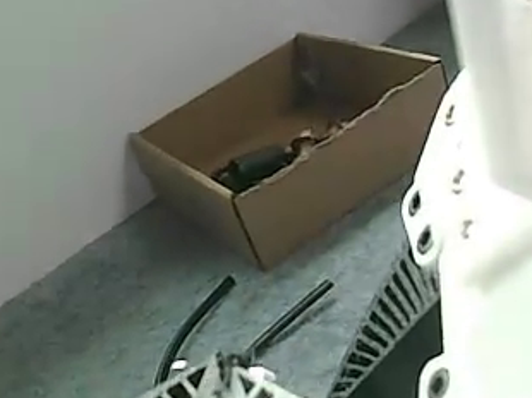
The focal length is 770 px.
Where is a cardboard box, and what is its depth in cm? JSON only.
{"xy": [320, 81], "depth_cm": 56.1}
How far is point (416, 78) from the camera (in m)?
0.428
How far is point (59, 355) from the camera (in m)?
0.435
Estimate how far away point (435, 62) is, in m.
0.437
